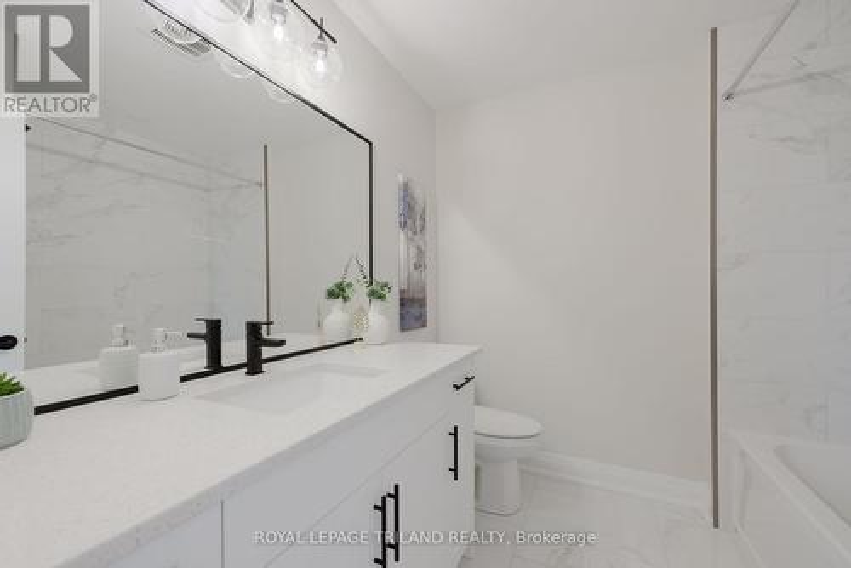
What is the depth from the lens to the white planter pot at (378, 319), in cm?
167.1
